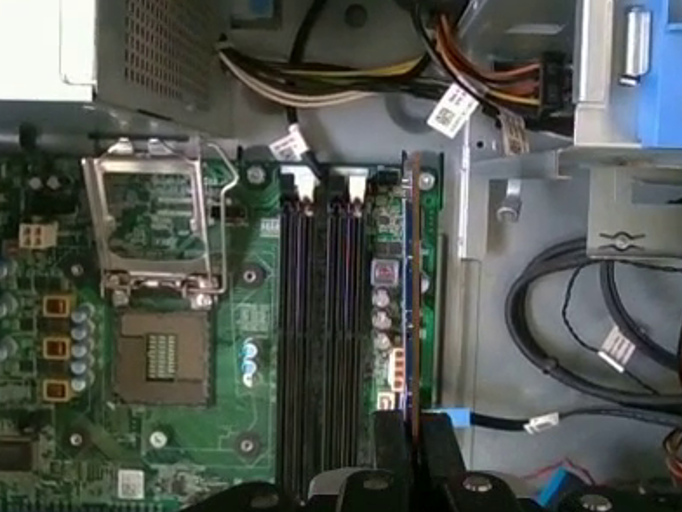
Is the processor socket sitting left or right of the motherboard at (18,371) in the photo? right
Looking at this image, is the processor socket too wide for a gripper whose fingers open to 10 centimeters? no
